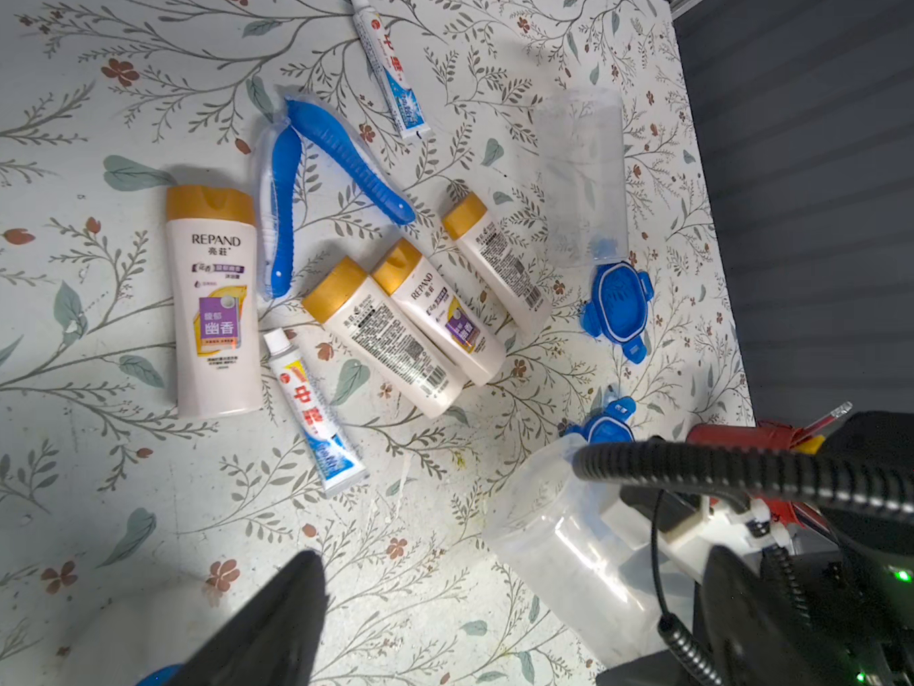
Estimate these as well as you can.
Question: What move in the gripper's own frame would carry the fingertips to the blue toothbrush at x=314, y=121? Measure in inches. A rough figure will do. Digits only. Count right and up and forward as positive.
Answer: [-5, 2, 10]

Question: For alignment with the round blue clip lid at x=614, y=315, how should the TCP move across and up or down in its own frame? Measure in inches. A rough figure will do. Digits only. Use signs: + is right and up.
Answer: [5, -5]

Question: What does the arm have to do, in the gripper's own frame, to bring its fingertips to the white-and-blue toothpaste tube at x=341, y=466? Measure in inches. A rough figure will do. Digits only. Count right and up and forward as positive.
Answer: [-4, -5, 6]

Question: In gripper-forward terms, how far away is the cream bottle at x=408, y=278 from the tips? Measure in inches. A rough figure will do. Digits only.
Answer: 9

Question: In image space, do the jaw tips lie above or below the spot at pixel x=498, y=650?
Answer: above

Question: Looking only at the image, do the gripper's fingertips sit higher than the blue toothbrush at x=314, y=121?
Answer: no

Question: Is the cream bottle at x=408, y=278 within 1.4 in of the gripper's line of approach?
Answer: no

